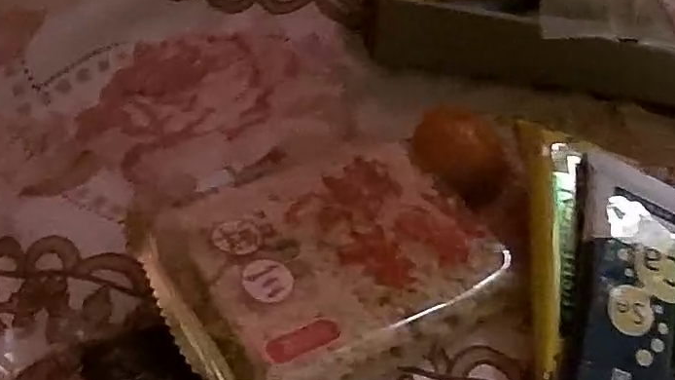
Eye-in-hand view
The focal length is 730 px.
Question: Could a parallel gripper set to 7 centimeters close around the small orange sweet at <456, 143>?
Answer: Yes

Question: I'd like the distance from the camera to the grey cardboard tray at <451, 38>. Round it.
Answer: Approx. 26 centimeters

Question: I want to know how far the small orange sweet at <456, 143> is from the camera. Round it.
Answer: Approx. 24 centimeters

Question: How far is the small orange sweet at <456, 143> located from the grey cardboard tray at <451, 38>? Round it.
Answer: Approx. 5 centimeters

